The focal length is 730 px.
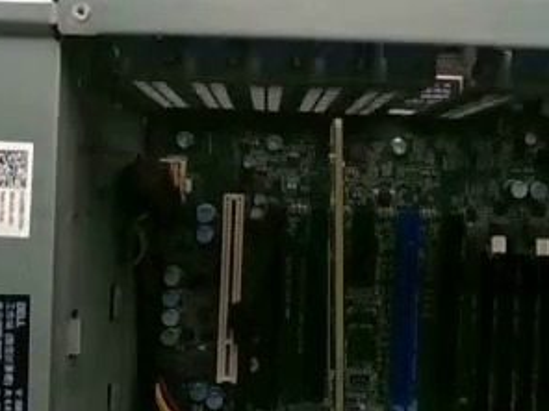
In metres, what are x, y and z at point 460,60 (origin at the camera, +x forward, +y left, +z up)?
(0.233, -0.060, 0.047)

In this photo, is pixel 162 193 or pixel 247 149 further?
pixel 247 149

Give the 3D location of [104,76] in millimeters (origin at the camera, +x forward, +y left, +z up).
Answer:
(243, 56, 43)

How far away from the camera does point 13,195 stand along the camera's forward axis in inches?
7.82

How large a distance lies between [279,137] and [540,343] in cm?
15.8

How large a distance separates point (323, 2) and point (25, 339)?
0.121 metres

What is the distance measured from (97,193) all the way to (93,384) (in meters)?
0.068

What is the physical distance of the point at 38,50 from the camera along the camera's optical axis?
19.7cm

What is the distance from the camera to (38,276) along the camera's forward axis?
7.86 inches

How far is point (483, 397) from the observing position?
0.346m

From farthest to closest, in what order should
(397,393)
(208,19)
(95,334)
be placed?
(397,393)
(95,334)
(208,19)

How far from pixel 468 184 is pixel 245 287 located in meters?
0.116

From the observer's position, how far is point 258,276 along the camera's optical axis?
34.1cm

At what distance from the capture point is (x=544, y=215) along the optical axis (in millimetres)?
346

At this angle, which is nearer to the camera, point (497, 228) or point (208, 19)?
point (208, 19)

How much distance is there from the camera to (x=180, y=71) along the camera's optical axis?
0.238 metres

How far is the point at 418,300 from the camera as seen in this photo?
1.131 feet

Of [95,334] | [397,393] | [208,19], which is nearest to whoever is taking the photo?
[208,19]

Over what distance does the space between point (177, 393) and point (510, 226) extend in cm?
17.4

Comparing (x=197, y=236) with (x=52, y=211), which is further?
(x=197, y=236)

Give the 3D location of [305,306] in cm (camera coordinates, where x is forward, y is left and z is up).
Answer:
(34.5, -1.4, -4.7)

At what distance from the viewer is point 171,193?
281 millimetres

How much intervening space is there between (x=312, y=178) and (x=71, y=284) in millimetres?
151
